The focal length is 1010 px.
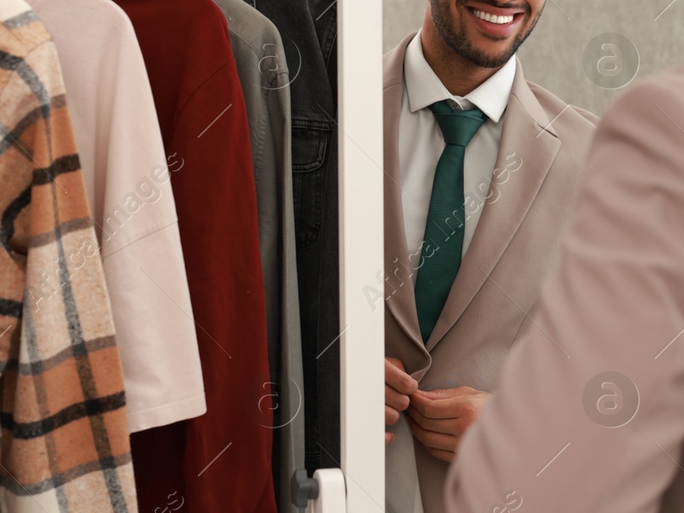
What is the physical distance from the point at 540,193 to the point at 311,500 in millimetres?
381

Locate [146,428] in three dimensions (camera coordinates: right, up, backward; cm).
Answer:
(-20, -18, -108)

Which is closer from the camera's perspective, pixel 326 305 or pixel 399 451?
pixel 399 451

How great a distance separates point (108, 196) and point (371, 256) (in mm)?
284

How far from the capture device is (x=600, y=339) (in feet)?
1.86

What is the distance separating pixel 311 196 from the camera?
1.26 meters

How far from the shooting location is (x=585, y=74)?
38.5 inches

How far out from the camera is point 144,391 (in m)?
1.05

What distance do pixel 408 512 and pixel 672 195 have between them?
56cm

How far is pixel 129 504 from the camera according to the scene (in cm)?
101

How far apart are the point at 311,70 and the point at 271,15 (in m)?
0.09

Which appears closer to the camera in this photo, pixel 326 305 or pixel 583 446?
pixel 583 446

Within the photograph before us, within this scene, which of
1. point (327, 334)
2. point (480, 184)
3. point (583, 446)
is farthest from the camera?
point (327, 334)

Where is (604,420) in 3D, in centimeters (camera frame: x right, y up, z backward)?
(15, -9, -57)

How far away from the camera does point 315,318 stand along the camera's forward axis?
1.25 metres

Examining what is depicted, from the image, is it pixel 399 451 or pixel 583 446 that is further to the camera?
pixel 399 451

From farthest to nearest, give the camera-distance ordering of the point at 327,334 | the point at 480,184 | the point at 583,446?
the point at 327,334 → the point at 480,184 → the point at 583,446

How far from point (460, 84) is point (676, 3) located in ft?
0.80

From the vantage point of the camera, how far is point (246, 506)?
1.13m

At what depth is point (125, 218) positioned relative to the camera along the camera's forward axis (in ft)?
3.47

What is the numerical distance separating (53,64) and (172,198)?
177 mm

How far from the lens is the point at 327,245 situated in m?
1.24

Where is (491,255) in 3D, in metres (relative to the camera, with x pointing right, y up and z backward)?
(0.14, 0.00, -0.96)
